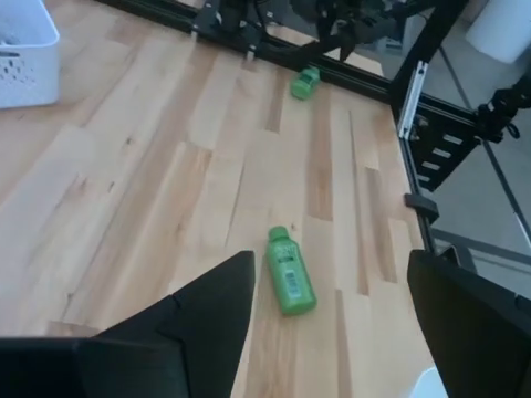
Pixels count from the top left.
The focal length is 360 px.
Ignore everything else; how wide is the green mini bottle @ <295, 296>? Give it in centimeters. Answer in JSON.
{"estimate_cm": 3.7}
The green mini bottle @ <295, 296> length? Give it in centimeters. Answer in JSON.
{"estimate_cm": 10.3}
